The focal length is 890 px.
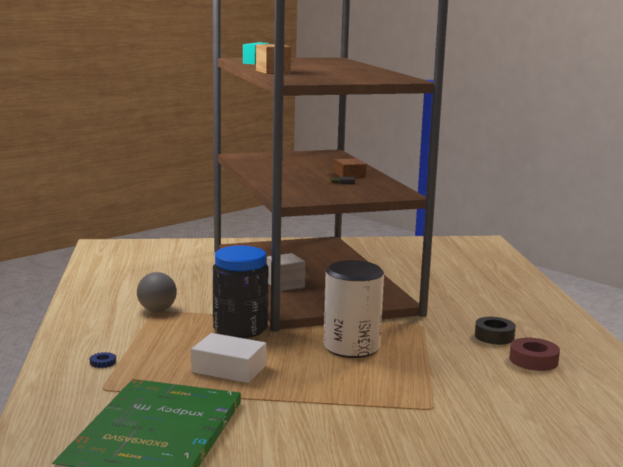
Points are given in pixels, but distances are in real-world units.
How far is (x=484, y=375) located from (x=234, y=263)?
1.138ft

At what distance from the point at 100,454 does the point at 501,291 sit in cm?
73.9

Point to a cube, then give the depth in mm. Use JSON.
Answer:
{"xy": [268, 58], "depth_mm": 1240}

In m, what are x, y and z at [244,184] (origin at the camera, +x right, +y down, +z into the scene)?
(-0.099, -0.073, 1.329)

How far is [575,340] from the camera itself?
3.983ft

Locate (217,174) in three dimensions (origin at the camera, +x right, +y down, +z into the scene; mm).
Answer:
(-159, -99, 1505)

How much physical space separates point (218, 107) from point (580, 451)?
82.2 cm

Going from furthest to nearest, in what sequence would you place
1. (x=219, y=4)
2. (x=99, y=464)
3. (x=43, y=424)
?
1. (x=219, y=4)
2. (x=43, y=424)
3. (x=99, y=464)

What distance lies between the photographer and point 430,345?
118.5 cm

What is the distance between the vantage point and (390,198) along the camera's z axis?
48.50 inches

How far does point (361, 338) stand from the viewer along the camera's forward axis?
1.124m

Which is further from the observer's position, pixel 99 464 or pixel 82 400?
pixel 82 400

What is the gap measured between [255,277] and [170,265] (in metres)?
0.351

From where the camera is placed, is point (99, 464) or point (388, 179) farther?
point (388, 179)

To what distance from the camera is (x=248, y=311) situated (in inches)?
46.09

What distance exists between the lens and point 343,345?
1128 millimetres

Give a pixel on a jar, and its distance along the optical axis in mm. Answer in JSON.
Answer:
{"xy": [240, 291], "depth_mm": 1160}

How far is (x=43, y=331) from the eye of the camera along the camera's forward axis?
119.3 centimetres

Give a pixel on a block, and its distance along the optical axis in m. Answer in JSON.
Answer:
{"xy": [350, 167], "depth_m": 1.344}

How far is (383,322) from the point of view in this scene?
49.52 inches
